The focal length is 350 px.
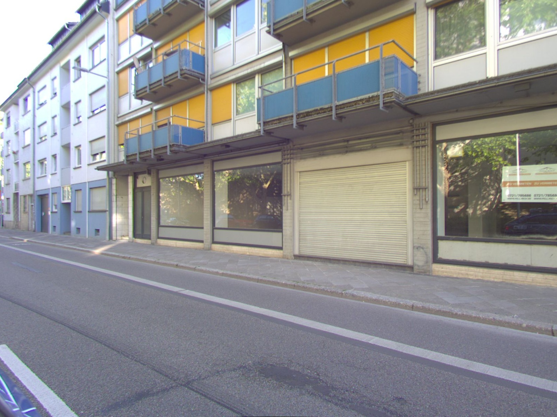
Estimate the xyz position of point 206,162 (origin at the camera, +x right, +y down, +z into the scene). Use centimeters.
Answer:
(-273, -173, 1319)

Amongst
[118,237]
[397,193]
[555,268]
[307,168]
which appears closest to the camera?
[555,268]

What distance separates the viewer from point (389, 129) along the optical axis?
8.51 metres

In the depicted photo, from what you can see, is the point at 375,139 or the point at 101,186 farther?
the point at 101,186

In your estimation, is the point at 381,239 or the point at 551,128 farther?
the point at 381,239

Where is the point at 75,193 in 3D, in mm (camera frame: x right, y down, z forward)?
(-13280, -977, 22640)

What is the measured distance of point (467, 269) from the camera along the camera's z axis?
24.2 feet

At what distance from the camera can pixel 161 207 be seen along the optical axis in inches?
627

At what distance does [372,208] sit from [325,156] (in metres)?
1.98

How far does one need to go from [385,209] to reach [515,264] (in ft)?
9.34

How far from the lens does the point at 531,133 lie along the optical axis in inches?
273

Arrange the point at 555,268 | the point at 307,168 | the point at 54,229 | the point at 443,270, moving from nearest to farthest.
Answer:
the point at 555,268, the point at 443,270, the point at 307,168, the point at 54,229

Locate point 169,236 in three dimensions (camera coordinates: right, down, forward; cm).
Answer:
(-472, 120, 1506)

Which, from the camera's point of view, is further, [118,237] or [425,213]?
[118,237]

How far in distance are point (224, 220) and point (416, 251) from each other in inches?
300

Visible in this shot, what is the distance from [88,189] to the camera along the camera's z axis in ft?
68.7

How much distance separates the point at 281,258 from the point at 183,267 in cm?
295

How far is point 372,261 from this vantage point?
28.7ft

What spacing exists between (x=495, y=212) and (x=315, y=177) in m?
8.31

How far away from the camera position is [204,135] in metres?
13.2

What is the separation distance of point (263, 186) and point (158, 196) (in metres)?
7.04

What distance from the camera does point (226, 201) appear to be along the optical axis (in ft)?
44.6

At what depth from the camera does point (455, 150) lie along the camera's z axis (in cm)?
788
